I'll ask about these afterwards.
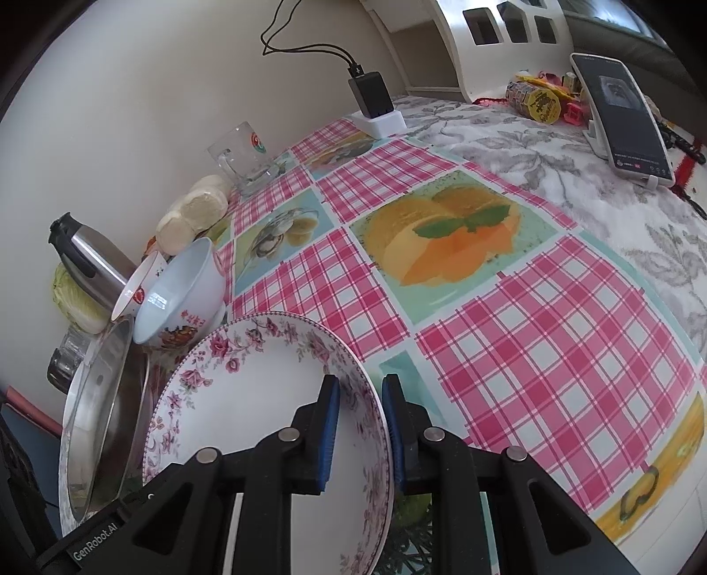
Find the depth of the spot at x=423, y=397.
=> approximately 11.8 cm
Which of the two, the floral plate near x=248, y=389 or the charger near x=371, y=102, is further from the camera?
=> the charger
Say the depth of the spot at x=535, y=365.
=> approximately 10.1 cm
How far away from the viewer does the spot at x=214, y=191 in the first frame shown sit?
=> approximately 36.4 cm
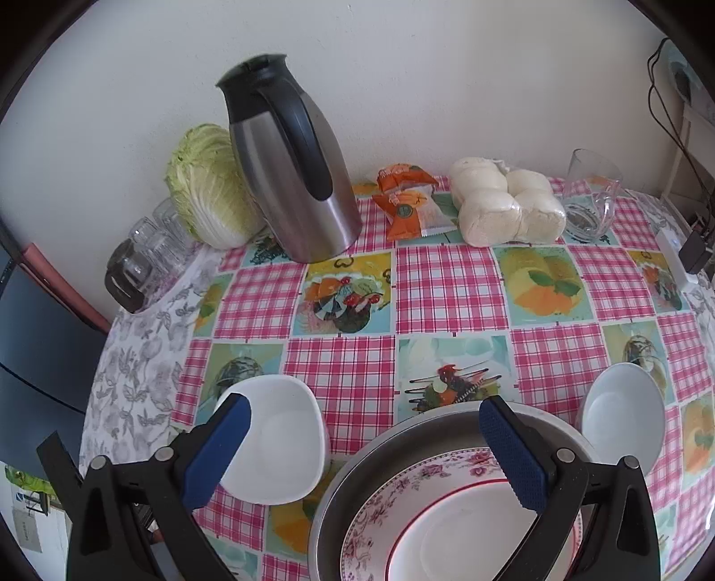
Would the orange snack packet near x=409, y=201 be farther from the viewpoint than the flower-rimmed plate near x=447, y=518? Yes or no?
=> yes
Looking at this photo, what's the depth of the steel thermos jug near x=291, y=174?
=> approximately 26.2 cm
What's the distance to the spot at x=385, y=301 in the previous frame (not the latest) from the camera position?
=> approximately 15.8 cm
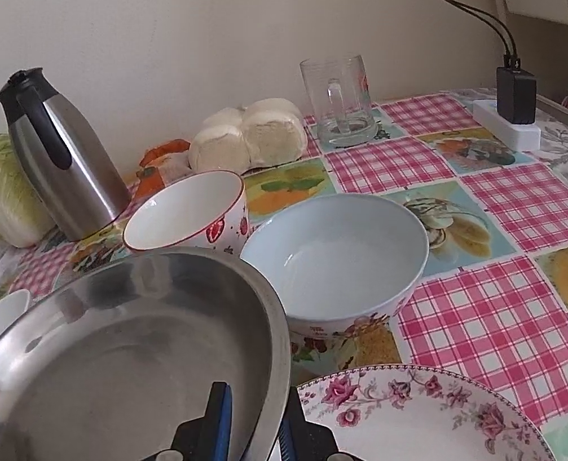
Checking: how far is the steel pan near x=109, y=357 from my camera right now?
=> approximately 18.6 cm
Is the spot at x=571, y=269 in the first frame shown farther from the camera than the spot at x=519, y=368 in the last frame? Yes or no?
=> no
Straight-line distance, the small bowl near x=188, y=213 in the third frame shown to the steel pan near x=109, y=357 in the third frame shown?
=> approximately 17.4 cm
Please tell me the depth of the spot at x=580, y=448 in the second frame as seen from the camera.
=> approximately 13.7 cm
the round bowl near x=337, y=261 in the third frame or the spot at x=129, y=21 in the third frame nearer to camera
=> the round bowl near x=337, y=261 in the third frame
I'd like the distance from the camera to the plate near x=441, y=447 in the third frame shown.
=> approximately 13.3 cm
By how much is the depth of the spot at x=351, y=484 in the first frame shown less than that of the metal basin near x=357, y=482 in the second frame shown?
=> 7.3 cm
